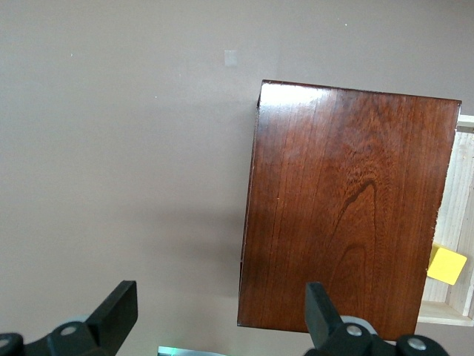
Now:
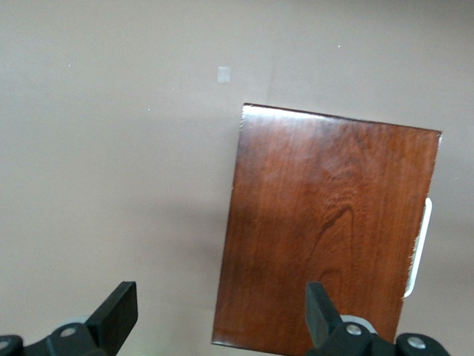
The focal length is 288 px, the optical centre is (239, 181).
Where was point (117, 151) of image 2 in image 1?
[125, 141]
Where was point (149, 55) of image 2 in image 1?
[153, 41]
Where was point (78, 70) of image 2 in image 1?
[81, 59]
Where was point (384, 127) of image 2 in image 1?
[403, 98]
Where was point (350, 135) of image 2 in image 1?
[371, 108]
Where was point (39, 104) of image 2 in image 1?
[42, 96]
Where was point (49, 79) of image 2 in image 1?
[52, 70]
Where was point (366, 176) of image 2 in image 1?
[388, 149]
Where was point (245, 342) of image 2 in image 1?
[271, 322]
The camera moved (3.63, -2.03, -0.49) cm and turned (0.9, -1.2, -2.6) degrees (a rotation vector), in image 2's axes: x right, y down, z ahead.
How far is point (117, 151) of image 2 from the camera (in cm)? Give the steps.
Match in image 1: (125, 141)
Lens distortion: small
Corrected for the turn = (125, 141) rotated by (-0.9, 1.2, 2.6) degrees = (134, 141)
Disparity in x = 134 - 117 = 17 px
Pixels from centre = 134 - 239 = -105 px
Depth = (focal length * move right - pixels from centre * move ahead) / disparity = (288 * 3.63 - (-105) * (-0.49)) / 17 = (1045.44 - 51.45) / 17 = 993.99 / 17 = 58.5 cm
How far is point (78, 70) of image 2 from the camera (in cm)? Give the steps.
Match in image 1: (81, 59)
Lens distortion: small
Corrected for the turn = (81, 59) rotated by (-0.9, 1.2, 2.6) degrees = (95, 59)
Disparity in x = 95 - 78 = 17 px
Pixels from centre = 95 - 239 = -144 px
Depth = (focal length * move right - pixels from centre * move ahead) / disparity = (288 * 3.63 - (-144) * (-0.49)) / 17 = (1045.44 - 70.56) / 17 = 974.88 / 17 = 57.3 cm
